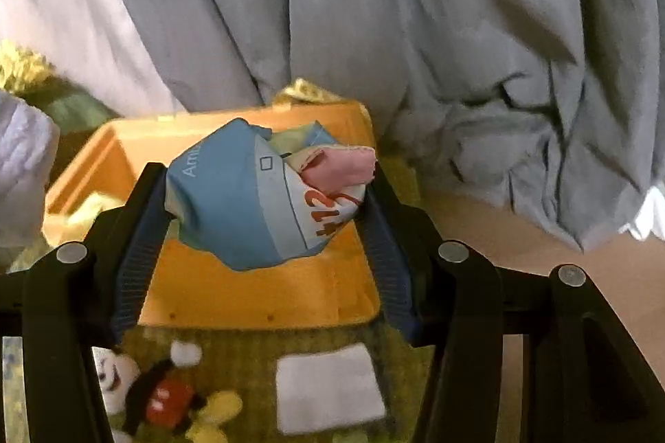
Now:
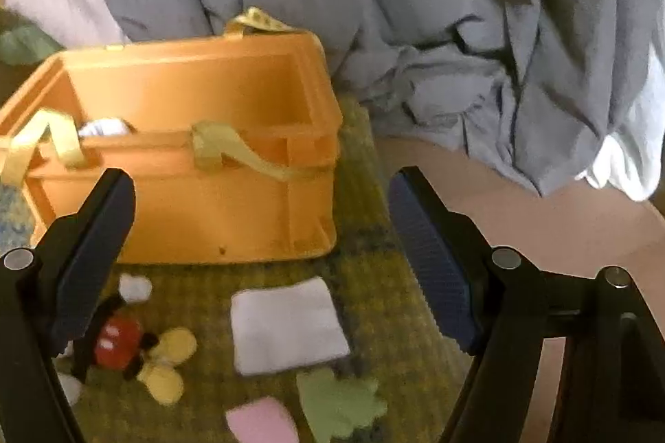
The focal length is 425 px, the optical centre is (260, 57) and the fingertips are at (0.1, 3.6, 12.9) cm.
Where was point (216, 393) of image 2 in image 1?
out of view
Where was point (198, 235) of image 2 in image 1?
[246, 301]
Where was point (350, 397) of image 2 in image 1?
out of view
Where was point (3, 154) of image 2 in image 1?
[59, 230]
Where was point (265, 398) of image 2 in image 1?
out of view
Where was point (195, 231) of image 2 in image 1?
[244, 297]
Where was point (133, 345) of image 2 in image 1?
[182, 406]
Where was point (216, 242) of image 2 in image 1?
[264, 309]
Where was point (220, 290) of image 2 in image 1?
[266, 354]
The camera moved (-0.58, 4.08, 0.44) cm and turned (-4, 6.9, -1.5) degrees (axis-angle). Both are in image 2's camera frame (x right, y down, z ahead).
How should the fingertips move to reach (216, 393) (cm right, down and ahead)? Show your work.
In image 1: out of view, so can't triangulate
Depth by eye: about 22.3 cm
Right of the camera: about -3.1 cm
Down from the camera: about 23.1 cm
From the fingertips = (right, down, depth) - fingertips = (-3.1, 23.1, 22.3) - (0.1, 3.6, 12.9) = (-3.2, 19.5, 9.4) cm
Between the fingers? no
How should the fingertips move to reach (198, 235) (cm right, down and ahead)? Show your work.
In image 1: (246, 301)
Lens distortion: too large to triangulate
Depth by eye: about 33.3 cm
Right of the camera: about -5.3 cm
Down from the camera: about 15.0 cm
From the fingertips = (right, down, depth) - fingertips = (-5.3, 15.0, 33.3) - (0.1, 3.6, 12.9) = (-5.4, 11.4, 20.4) cm
Between the fingers? no
